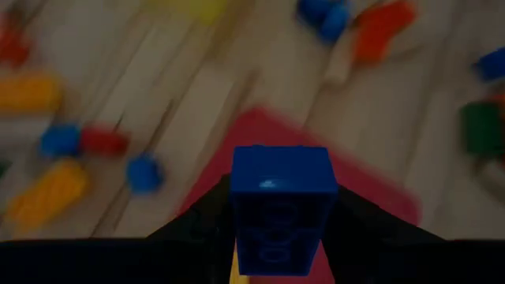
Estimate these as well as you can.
The straight-line distance between the gripper tips and the small blue studded brick located at [282, 200] is 2.9 cm.
